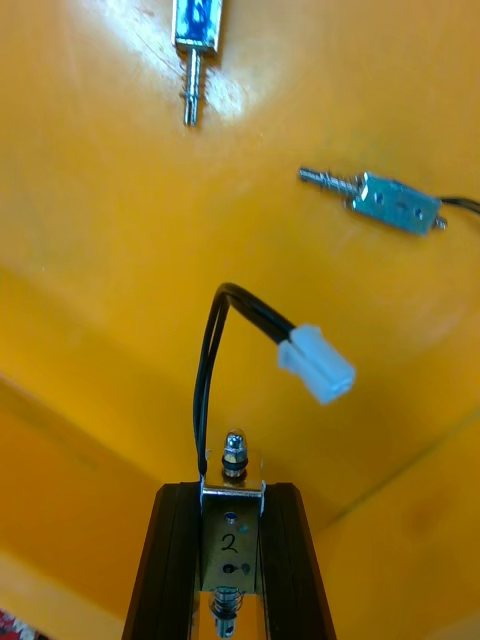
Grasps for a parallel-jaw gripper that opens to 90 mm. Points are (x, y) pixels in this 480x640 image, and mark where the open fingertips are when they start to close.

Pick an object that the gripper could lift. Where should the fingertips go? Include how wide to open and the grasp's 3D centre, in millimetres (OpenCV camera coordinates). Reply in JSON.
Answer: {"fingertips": [[350, 240], [392, 148]], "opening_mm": 37, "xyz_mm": [54, -44, 151]}

